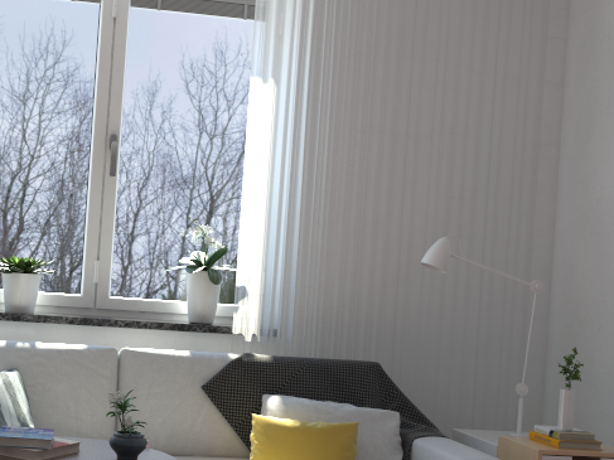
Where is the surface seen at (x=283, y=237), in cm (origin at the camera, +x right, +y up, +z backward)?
(-10, -3, -460)

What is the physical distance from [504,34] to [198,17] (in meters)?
1.31

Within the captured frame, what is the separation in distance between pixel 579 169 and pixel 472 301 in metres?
0.71

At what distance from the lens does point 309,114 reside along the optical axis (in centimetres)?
466

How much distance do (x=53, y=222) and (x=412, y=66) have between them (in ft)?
5.41

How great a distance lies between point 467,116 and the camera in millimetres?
4826

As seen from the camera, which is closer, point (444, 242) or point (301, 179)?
point (444, 242)

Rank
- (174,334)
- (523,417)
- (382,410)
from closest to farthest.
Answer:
(382,410) < (174,334) < (523,417)

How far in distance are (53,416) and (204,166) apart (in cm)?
137

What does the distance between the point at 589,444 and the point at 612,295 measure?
2.77 ft

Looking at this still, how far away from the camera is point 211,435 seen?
4.16 metres

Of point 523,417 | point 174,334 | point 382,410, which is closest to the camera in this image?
point 382,410

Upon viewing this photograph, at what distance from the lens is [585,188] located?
15.7 ft

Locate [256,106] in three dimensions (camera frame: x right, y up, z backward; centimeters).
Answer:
(-21, 51, -461)

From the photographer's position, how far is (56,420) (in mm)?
4010

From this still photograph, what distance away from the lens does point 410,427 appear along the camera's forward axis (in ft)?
14.1

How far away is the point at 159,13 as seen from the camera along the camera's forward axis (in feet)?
15.8

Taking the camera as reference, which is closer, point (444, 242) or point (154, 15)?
point (444, 242)

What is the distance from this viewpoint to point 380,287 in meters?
4.71

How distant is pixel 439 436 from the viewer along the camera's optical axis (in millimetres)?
4188

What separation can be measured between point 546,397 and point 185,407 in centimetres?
169

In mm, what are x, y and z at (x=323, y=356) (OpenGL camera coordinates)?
(66, -521, -4634)
